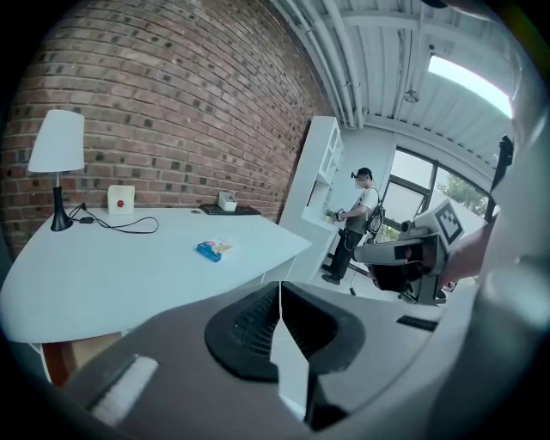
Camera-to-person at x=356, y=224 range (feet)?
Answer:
approx. 4.6 ft
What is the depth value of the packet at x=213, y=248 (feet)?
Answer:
approx. 1.3 ft
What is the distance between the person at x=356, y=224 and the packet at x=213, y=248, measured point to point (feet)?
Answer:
approx. 5.0 ft
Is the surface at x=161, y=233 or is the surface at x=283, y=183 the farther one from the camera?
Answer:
the surface at x=283, y=183
